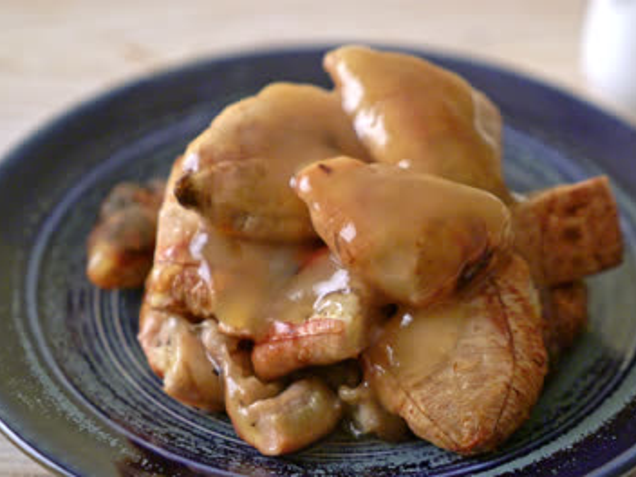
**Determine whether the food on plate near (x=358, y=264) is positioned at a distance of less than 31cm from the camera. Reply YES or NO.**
NO

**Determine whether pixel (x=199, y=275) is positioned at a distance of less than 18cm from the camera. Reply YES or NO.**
NO

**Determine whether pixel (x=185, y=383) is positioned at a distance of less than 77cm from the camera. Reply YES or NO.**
YES

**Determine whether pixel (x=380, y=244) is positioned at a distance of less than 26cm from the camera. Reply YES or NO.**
NO

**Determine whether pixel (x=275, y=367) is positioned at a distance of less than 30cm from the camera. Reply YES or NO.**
NO

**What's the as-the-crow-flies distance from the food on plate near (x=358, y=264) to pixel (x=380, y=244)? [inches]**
Approximately 0.4in

